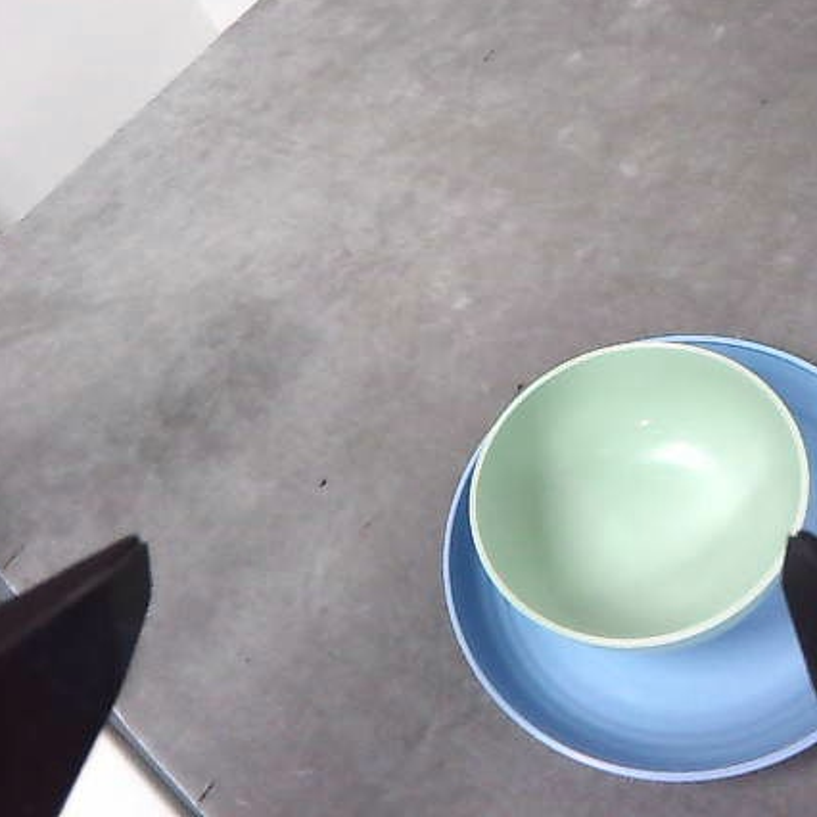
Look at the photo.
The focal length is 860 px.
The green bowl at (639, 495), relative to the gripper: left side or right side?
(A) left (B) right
(B) right
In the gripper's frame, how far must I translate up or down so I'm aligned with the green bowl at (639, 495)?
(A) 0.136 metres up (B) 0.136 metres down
(B) 0.136 metres down
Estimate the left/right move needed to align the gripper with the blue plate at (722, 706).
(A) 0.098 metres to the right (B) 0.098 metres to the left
(A) 0.098 metres to the right
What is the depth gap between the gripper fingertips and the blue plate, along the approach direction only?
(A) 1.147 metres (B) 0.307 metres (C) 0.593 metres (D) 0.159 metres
(D) 0.159 metres
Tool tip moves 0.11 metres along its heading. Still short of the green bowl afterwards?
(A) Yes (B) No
(A) Yes
